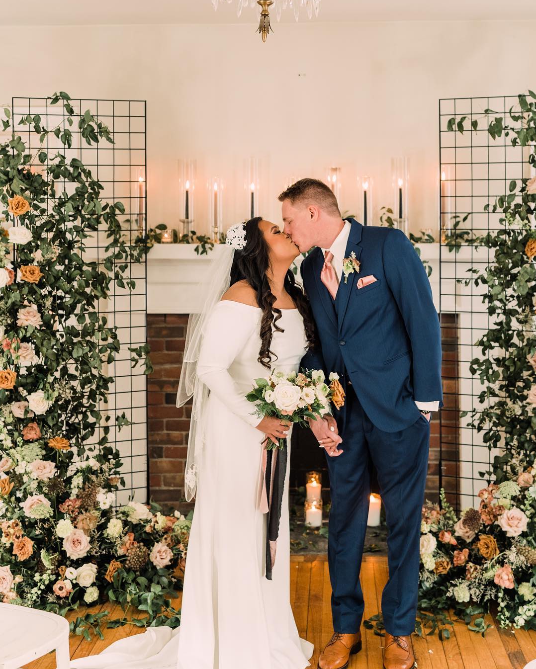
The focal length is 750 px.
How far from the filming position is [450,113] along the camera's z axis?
13.8 ft

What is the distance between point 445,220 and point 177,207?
153cm

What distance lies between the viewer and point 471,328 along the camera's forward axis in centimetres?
375

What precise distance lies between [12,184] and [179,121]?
1.24m

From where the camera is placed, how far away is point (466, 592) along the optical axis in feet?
10.9

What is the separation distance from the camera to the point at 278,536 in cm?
287

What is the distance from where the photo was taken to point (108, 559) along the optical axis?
3690 mm

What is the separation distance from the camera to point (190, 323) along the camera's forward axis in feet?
9.77

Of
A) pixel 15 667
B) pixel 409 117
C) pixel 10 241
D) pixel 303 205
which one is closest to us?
pixel 15 667

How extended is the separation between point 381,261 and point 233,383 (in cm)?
72

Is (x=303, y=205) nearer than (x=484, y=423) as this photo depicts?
Yes

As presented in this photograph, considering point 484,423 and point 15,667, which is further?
point 484,423

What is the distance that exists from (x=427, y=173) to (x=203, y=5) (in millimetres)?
1525

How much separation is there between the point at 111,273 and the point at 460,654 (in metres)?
2.79

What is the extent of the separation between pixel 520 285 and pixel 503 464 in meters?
0.85

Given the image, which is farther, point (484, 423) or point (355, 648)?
point (484, 423)

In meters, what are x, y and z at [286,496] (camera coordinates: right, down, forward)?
(0.07, 0.63, 2.98)

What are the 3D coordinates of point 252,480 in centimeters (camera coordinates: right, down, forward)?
(-5, 54, 279)

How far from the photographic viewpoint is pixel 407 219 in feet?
13.9

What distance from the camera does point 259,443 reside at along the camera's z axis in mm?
2797

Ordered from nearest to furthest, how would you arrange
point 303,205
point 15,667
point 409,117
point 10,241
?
point 15,667
point 303,205
point 10,241
point 409,117

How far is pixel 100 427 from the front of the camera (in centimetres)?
357

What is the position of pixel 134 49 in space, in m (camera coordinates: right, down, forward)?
(-0.76, -1.63, 4.26)
